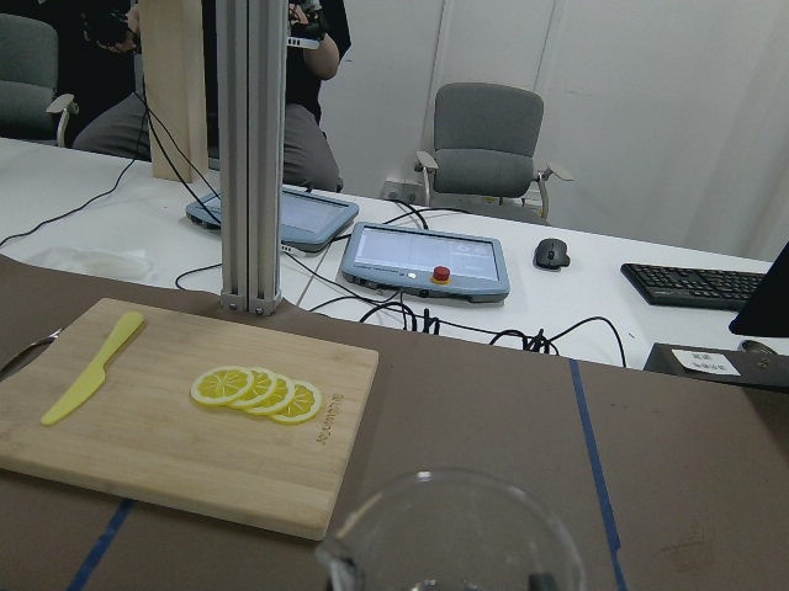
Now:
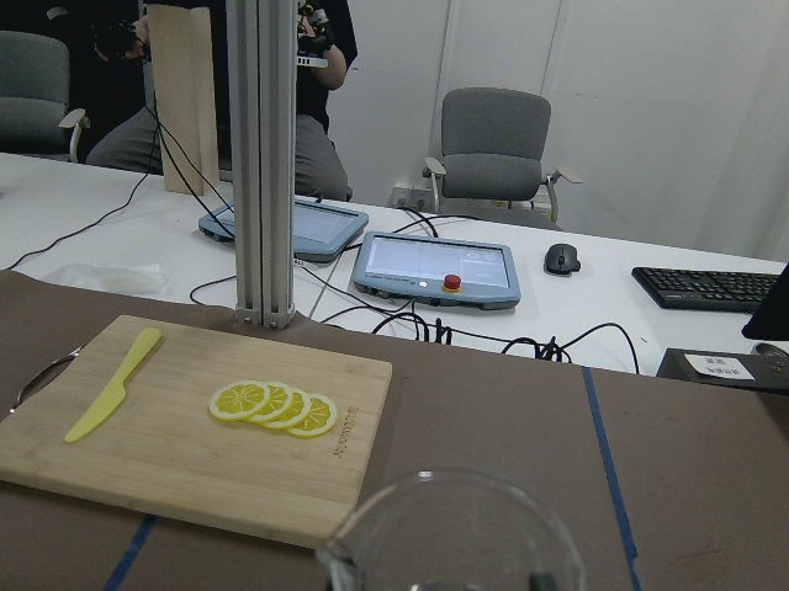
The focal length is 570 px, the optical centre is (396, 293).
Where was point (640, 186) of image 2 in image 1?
[631, 185]
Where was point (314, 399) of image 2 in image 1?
[299, 386]
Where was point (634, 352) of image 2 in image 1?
[621, 346]
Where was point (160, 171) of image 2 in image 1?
[148, 158]
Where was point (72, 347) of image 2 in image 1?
[52, 329]
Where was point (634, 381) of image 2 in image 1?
[620, 374]
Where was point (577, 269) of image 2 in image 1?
[566, 264]
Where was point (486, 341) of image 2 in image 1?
[473, 333]
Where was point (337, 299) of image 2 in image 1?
[325, 289]
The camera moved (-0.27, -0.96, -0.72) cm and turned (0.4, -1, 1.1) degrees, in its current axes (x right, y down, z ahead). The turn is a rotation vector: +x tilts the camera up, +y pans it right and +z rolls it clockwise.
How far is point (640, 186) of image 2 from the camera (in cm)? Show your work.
Match in image 1: (631, 185)
Lens distortion: small
Corrected for the turn = (631, 185) rotated by (-0.4, 1, -1.1) degrees = (640, 184)
Parallax in y = 184 − 186 = -2 px, too small to triangulate
Depth ≈ 251.0 cm
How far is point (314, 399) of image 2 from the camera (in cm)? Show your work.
Match in image 1: (299, 386)
Lens distortion: small
Corrected for the turn = (299, 386) rotated by (-0.4, 1, -1.1) degrees = (311, 392)
Parallax in y = 392 − 399 = -7 px, too small to triangulate
Depth ≈ 57.5 cm
